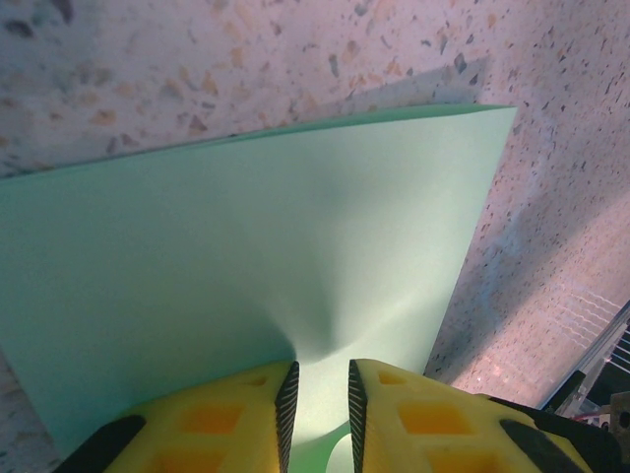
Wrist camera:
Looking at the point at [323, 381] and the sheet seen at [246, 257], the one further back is the point at [323, 381].
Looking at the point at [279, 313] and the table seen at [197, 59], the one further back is the point at [279, 313].
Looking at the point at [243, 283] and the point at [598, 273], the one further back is the point at [598, 273].
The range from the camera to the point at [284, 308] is 7.9 cm.
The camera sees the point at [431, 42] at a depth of 7.5 cm.
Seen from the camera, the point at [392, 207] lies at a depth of 8.4 cm.
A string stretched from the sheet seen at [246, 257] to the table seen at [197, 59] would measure 3.2 cm.
